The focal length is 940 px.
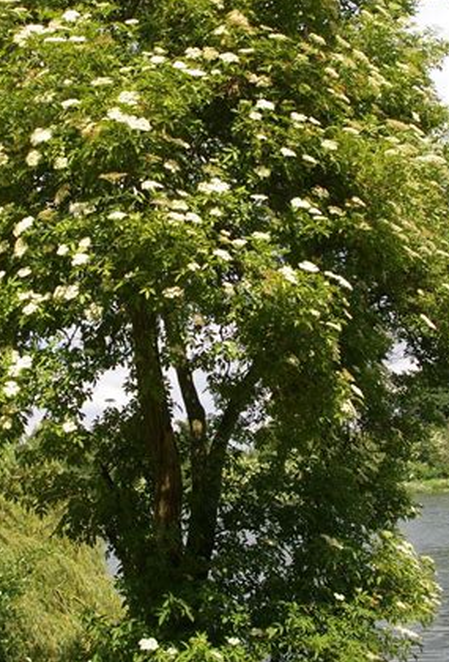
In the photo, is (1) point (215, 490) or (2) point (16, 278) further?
(1) point (215, 490)

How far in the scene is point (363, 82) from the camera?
7.20 meters

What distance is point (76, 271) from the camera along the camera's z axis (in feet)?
19.4

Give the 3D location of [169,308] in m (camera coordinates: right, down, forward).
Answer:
(-0.36, -0.15, 6.11)

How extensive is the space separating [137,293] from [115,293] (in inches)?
6.2

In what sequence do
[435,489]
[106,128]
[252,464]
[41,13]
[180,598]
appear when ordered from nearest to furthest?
[106,128]
[41,13]
[180,598]
[252,464]
[435,489]

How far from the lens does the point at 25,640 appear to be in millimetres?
14721

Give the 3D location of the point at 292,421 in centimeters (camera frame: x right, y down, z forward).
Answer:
(53, 71, 754)

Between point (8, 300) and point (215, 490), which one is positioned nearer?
point (8, 300)

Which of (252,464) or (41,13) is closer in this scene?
(41,13)

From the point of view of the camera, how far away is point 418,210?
7.42 meters

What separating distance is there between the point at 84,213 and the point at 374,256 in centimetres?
252

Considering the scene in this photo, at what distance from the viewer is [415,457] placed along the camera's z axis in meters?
11.0

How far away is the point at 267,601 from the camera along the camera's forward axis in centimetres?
830

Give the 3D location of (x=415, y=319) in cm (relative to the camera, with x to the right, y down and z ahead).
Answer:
(164, -11, 818)

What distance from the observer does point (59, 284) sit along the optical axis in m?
6.27

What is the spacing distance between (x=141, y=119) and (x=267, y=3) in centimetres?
187

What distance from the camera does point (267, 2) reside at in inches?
270

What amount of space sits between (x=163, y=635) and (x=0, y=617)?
739 cm

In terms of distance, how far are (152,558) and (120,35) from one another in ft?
14.1

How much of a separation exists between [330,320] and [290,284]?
0.70 meters

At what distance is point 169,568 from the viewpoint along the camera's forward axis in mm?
8119

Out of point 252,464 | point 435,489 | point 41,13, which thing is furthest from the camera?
point 435,489
